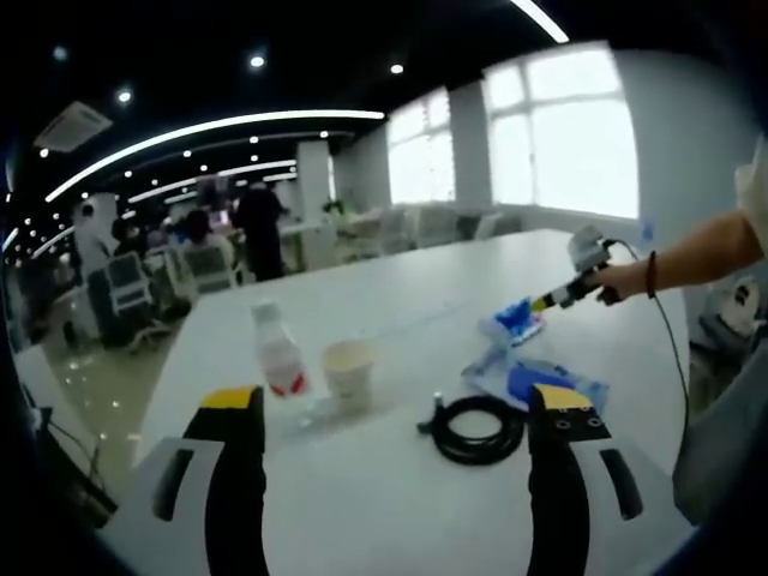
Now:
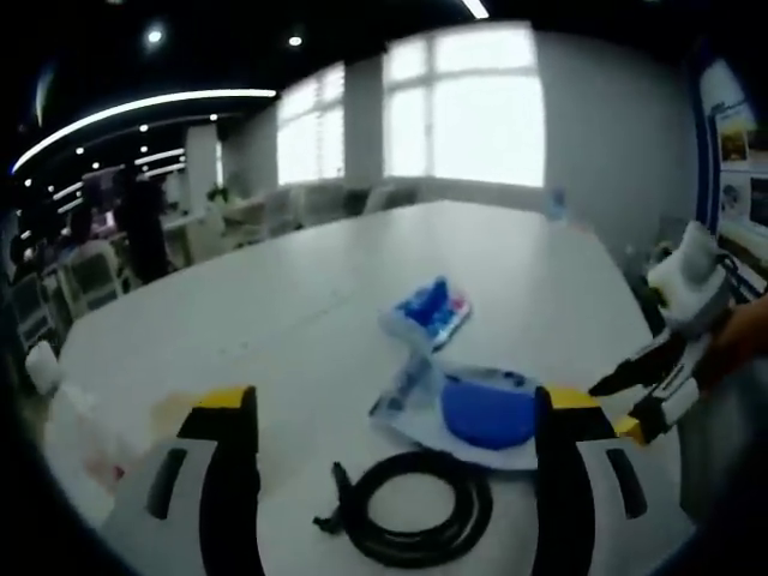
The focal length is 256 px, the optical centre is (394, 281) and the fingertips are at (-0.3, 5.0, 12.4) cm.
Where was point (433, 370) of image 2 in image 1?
[507, 357]
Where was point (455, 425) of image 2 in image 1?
[512, 389]
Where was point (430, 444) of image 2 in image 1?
[496, 395]
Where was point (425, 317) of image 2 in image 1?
[511, 323]
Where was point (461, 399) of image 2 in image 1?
[521, 376]
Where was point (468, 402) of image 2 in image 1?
[524, 379]
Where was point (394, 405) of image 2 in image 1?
[478, 372]
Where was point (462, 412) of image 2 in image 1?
[519, 383]
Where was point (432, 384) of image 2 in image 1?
[505, 365]
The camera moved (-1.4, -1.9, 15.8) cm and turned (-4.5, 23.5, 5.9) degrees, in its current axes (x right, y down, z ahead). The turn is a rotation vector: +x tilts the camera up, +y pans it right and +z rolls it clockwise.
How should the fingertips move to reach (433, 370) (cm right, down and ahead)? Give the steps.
In image 1: (507, 357)
Lens distortion: too large to triangulate
Depth ≈ 26.7 cm
Right of the camera ≈ 4.3 cm
Down from the camera ≈ 9.7 cm
From the fingertips = (right, down, depth) - fingertips = (4.3, 9.7, 26.7) - (-0.3, 5.0, 12.4) = (4.6, 4.7, 14.3) cm
Between the fingers? no
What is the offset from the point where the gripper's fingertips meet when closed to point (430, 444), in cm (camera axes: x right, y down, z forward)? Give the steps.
In image 1: (496, 395)
Lens distortion: too large to triangulate
Depth ≈ 18.2 cm
Right of the camera ≈ 3.0 cm
Down from the camera ≈ 13.7 cm
From the fingertips = (right, down, depth) - fingertips = (3.0, 13.7, 18.2) - (-0.3, 5.0, 12.4) = (3.3, 8.7, 5.8) cm
Between the fingers? no
